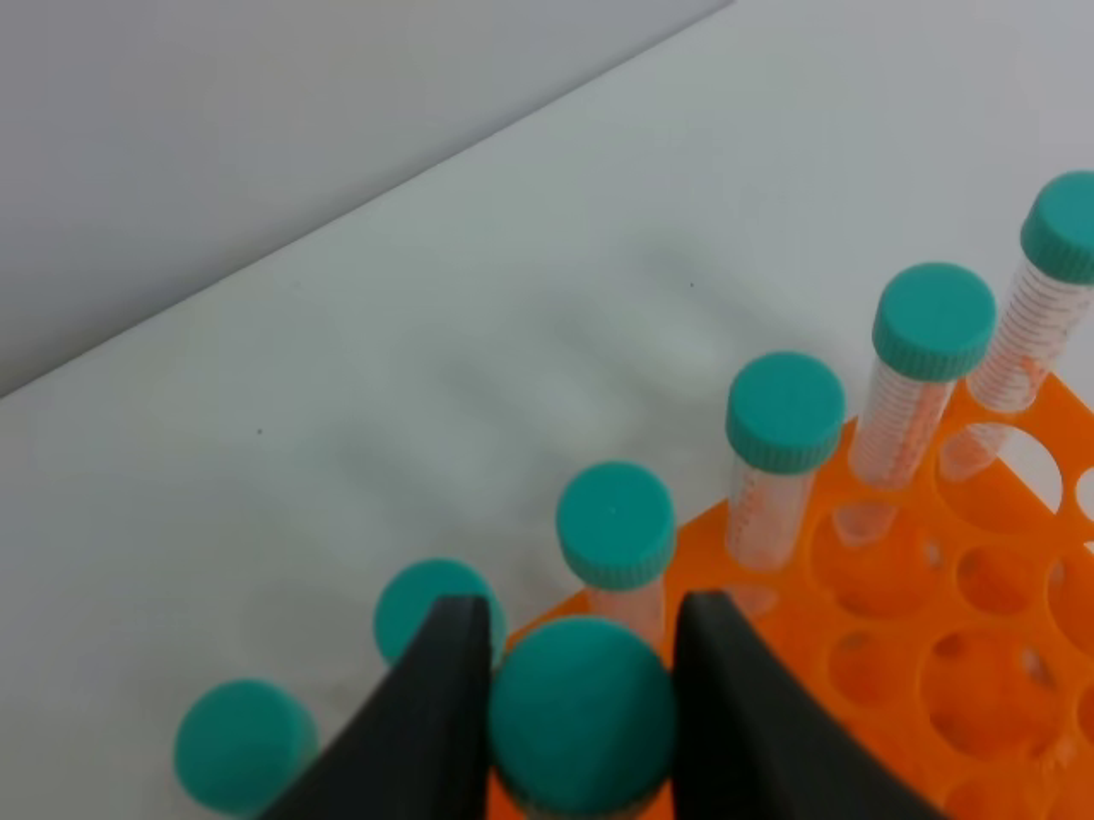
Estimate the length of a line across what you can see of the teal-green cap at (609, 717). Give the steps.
Actual size ≈ 1.9 cm
Opposite edges: (488, 717), (676, 717)
Size in pixels = 676 - 488 = 188 px
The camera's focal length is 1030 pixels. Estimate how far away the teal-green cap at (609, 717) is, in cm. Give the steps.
Distance = focal length · actual size / size in pixels = 1030 · 1.9 / 188 = 10.4 cm
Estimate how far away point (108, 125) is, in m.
0.300
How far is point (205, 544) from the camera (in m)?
0.307
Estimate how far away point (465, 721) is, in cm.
9.8
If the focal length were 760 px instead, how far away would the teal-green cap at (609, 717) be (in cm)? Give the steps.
Distance = focal length · actual size / size in pixels = 760 · 1.9 / 188 = 7.7 cm
